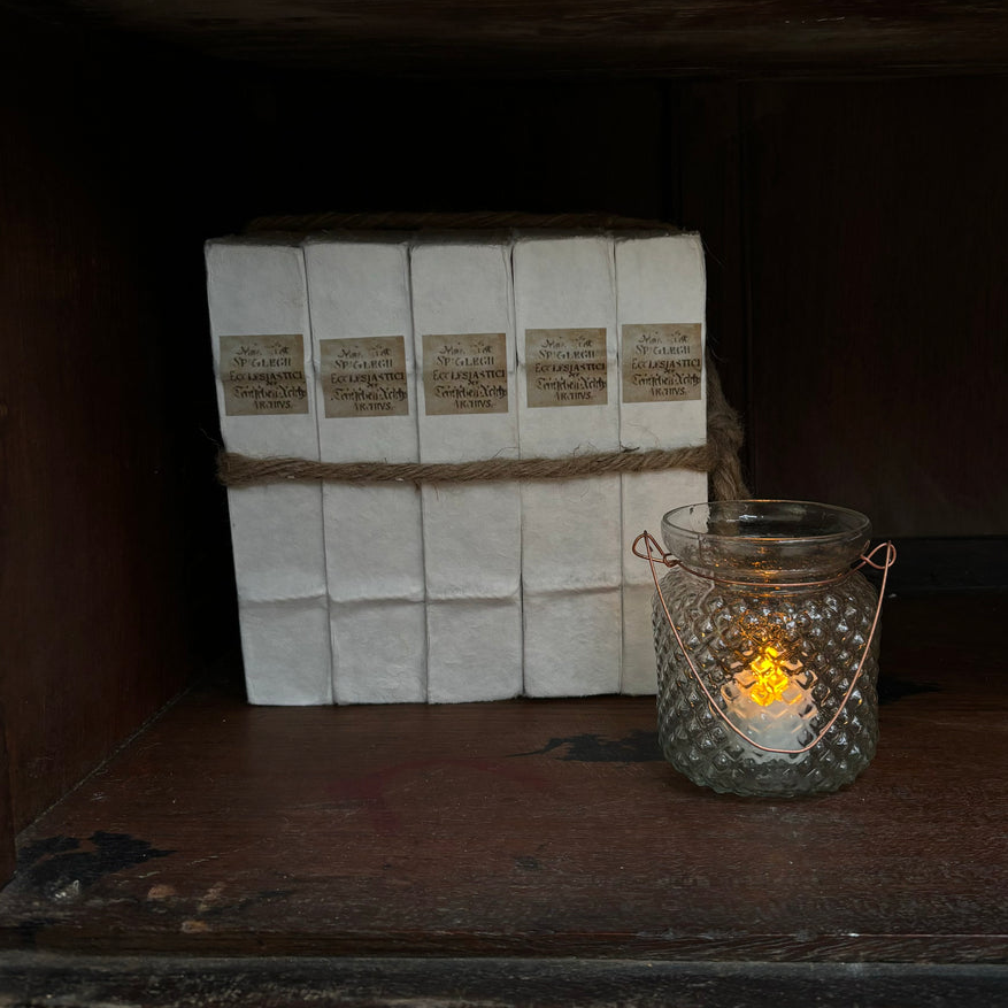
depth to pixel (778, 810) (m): 0.693
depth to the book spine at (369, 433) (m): 0.767
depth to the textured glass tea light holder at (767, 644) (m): 0.718
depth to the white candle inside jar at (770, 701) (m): 0.708
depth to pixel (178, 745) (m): 0.751
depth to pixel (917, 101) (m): 0.942
